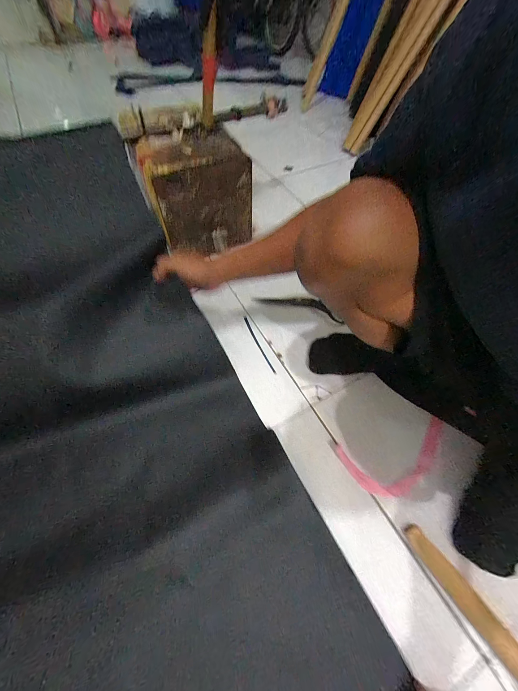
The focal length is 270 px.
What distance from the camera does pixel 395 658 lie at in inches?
13.91

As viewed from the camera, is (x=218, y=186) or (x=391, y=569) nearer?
(x=391, y=569)

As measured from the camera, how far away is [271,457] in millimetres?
496

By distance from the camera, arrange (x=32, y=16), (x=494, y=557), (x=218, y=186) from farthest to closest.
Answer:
1. (x=32, y=16)
2. (x=218, y=186)
3. (x=494, y=557)

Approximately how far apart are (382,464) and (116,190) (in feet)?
2.641

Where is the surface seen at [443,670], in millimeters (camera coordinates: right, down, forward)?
(243, 428, 349)

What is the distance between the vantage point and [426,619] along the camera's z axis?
382 mm

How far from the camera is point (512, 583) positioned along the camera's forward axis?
392 mm

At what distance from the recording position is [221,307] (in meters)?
0.645

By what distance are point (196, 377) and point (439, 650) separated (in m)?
0.541

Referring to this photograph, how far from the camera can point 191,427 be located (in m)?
0.520

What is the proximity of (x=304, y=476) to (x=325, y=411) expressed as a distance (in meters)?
0.127

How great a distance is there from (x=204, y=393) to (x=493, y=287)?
19.76 inches

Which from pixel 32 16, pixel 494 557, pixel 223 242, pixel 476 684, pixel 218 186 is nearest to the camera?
pixel 476 684

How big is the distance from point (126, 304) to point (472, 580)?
2.312ft

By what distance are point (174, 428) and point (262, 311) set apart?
0.335 meters

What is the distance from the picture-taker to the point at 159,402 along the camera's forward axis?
0.518 metres

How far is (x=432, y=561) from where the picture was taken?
41.6 centimetres

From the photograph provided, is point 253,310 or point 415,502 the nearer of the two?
point 415,502

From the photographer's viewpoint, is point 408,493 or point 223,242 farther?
point 223,242

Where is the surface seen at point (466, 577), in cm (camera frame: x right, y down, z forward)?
(31.4, 35.2, 40.2)

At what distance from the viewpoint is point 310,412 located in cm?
53.0

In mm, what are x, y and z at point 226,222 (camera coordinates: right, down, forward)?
(-89, -337, 724)
